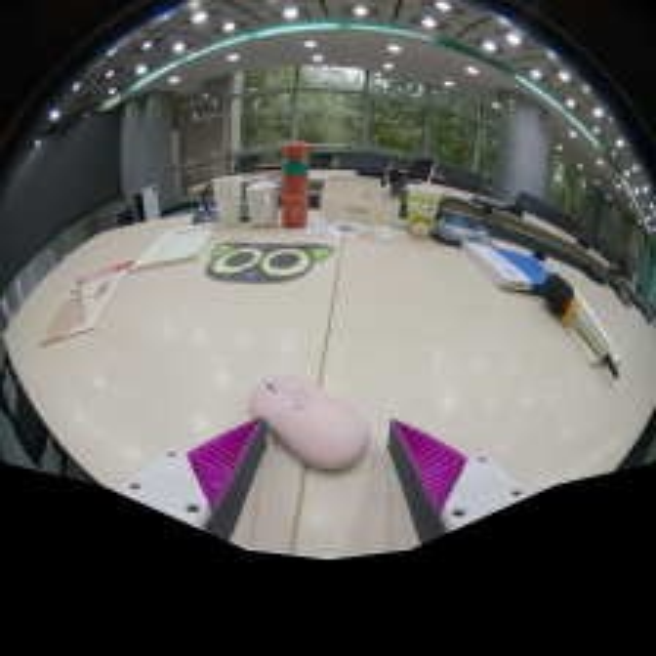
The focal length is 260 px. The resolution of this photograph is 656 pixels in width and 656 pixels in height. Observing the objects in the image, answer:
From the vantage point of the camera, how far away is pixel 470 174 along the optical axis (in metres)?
2.458

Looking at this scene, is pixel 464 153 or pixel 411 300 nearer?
pixel 411 300

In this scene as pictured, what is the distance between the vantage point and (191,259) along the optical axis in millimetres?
449

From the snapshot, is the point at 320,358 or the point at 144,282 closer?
the point at 320,358

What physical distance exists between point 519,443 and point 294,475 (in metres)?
0.216

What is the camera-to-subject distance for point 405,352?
0.278 m

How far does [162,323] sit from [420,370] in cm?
33.1

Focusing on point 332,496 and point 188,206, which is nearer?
point 332,496

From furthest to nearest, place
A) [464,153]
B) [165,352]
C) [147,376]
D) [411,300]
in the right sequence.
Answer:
1. [464,153]
2. [411,300]
3. [165,352]
4. [147,376]

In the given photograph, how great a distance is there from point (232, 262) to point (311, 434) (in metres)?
0.372

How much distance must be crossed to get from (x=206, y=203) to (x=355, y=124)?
4578 mm

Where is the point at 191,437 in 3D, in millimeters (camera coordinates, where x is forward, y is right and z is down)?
(183, -118, 95)

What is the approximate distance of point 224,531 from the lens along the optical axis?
6.6cm

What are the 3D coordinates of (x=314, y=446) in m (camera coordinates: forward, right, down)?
(0.168, -0.010, 0.085)

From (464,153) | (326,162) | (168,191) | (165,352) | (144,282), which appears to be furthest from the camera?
(168,191)

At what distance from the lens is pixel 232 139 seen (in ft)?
12.529

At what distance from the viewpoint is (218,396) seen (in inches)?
8.65

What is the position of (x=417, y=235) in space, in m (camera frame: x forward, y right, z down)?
(0.561, 0.213, -0.219)

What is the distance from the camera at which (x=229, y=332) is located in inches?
11.51

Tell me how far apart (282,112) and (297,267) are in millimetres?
5095

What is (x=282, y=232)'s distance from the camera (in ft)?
1.874

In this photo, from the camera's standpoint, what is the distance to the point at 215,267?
423 millimetres

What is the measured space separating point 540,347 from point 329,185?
0.687m
